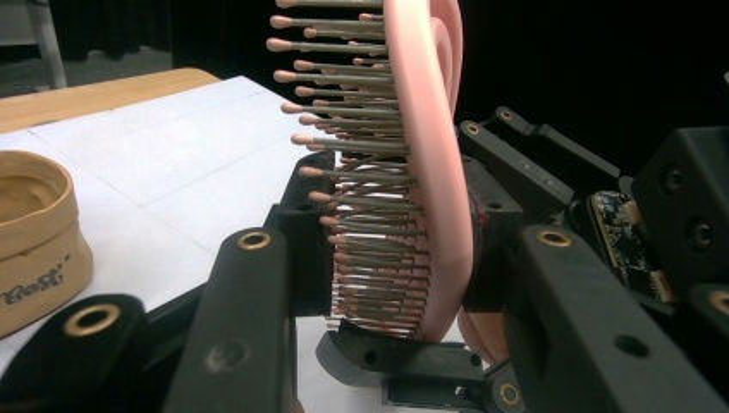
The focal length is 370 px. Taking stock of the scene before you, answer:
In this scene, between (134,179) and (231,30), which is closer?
(134,179)

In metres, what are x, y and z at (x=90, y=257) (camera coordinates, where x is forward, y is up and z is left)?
(0.239, -0.032, 0.178)

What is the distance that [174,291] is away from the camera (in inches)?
10.23

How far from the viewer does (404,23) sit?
0.075 meters

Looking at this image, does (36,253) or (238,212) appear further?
(238,212)

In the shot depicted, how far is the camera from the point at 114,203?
0.305 metres

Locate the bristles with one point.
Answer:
(363, 143)

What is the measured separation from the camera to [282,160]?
421mm

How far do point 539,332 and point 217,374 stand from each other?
59mm

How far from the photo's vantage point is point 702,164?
0.111 m

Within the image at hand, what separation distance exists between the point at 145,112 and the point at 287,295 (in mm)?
443

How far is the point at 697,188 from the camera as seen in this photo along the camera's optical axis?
0.111 m

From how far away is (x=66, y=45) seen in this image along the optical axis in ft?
5.719

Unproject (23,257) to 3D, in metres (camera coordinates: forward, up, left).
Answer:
(0.189, -0.026, 0.175)

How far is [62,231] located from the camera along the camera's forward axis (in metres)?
0.203

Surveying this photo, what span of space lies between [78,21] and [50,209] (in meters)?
2.119

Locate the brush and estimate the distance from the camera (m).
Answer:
(430, 172), 0.072 m

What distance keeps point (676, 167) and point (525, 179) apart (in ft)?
0.147

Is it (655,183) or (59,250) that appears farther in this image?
(59,250)
